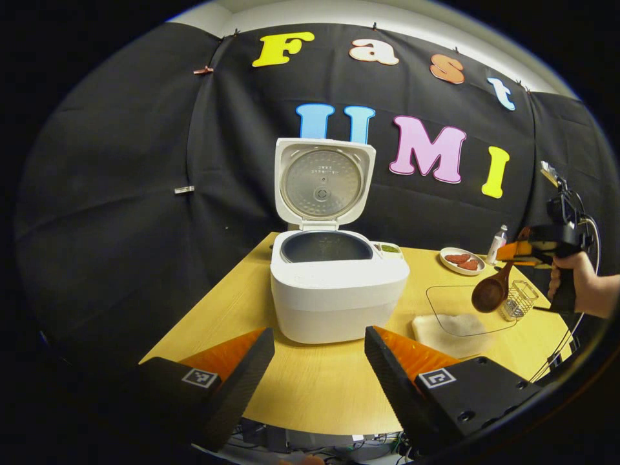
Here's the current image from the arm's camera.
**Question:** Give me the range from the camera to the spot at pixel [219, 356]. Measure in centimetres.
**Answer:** The z-distance from the camera to the spot at pixel [219, 356] is 9.3 cm.

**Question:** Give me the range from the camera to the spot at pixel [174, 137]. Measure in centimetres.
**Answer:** The z-distance from the camera to the spot at pixel [174, 137] is 64.2 cm.

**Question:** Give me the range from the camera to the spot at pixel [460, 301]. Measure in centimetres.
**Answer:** The z-distance from the camera to the spot at pixel [460, 301] is 44.3 cm.

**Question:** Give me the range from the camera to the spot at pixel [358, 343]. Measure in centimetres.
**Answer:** The z-distance from the camera to the spot at pixel [358, 343] is 34.9 cm.

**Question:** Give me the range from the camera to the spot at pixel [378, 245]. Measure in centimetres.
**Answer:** The z-distance from the camera to the spot at pixel [378, 245] is 80.0 cm.

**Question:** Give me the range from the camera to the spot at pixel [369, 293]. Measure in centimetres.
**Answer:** The z-distance from the camera to the spot at pixel [369, 293] is 28.9 cm.

